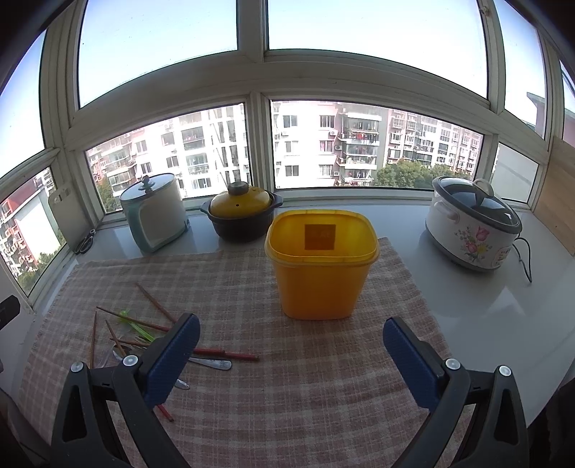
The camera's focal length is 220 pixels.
the spot at pixel (408, 105) observed depth:
18.8 inches.
the spot at pixel (234, 169) observed depth:
24.7 inches.
the spot at pixel (208, 230) distance from viewpoint:
21.9 inches.
the spot at pixel (269, 357)/the spot at pixel (208, 315) closer to camera:
The spot at pixel (269, 357).
the spot at pixel (394, 298) or the spot at pixel (206, 241) in front:
The spot at pixel (394, 298).
the spot at pixel (408, 105) to the spot at pixel (208, 230) straight line:
26.8 inches.
